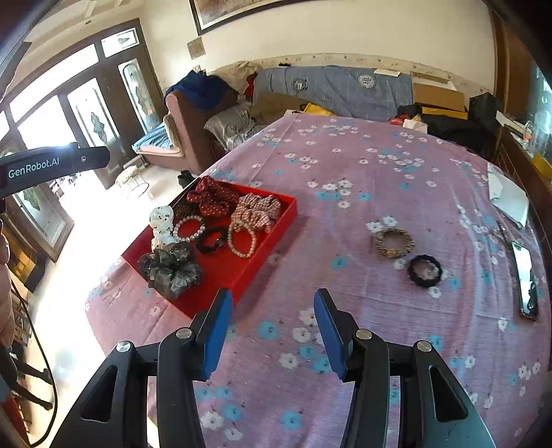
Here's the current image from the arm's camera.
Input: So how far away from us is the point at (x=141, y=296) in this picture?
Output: 29.2 centimeters
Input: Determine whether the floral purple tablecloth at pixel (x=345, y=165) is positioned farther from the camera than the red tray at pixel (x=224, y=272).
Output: yes
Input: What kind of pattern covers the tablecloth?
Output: A floral pattern
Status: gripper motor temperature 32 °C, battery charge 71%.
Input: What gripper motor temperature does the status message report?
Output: The gripper motor temperature is 32 °C.
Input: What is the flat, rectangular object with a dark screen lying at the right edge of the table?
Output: It looks like a smartphone.
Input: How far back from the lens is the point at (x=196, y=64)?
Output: 203.3 centimeters
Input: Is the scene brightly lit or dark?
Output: Bright
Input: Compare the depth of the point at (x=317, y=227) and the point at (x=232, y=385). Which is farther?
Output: the point at (x=317, y=227)
